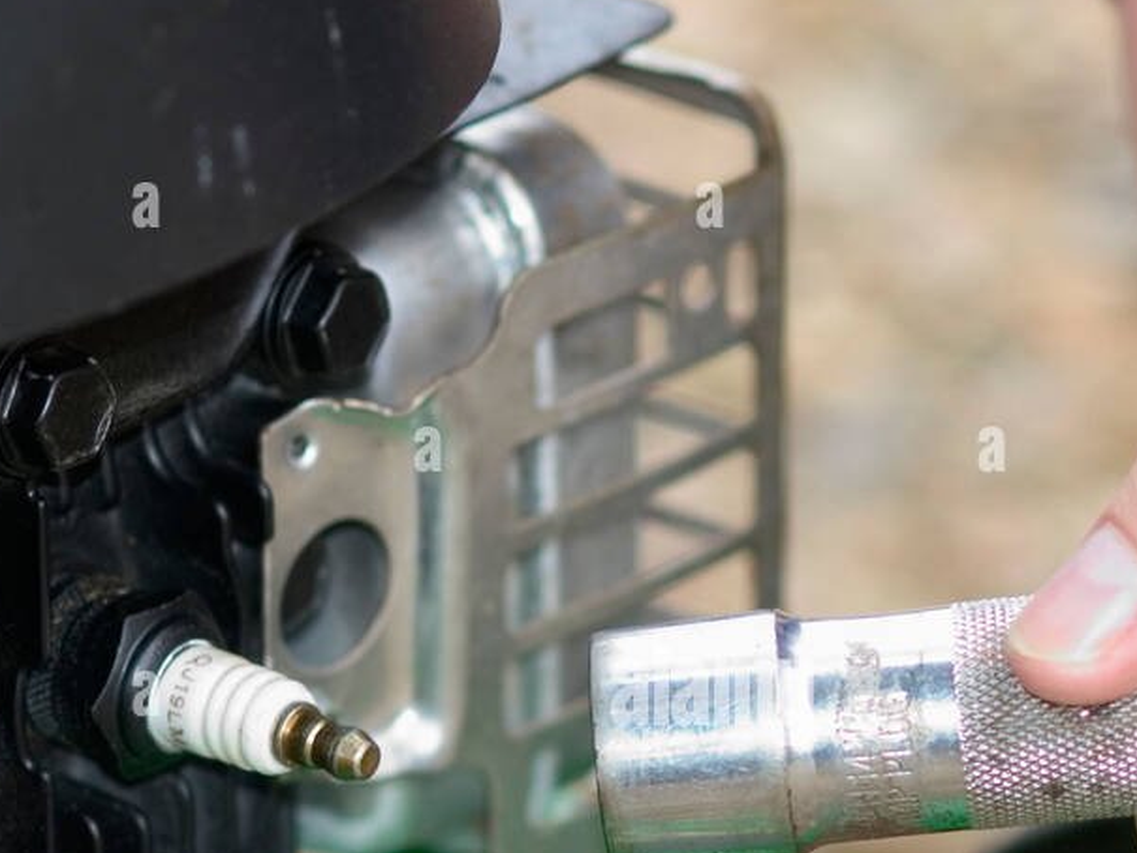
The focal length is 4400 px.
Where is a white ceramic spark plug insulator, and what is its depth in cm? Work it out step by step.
Pixel: (222, 709)
Edges: (151, 686), (280, 726)
Size in pixels = sqrt((280 - 151)^2 + (726 - 686)^2) = 135 px
Actual size ≈ 1.5 cm
Depth = focal length * actual size / size in pixels = 4400 * 1.5 / 135 = 48.9 cm
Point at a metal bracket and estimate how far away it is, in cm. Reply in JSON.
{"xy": [540, 493], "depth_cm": 56.0}
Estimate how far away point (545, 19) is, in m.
0.55
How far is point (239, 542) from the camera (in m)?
0.52
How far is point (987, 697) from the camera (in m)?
0.47
